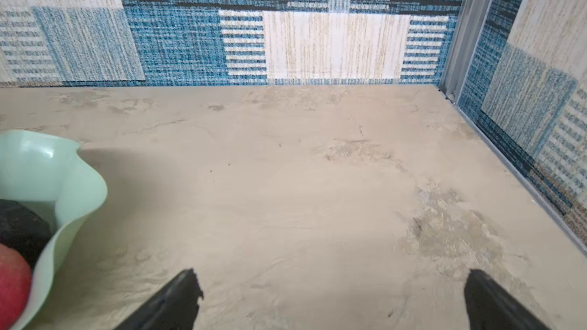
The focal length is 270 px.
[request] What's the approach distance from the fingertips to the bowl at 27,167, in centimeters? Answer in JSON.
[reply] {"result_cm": 13.0}
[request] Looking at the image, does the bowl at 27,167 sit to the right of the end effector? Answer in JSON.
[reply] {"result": false}
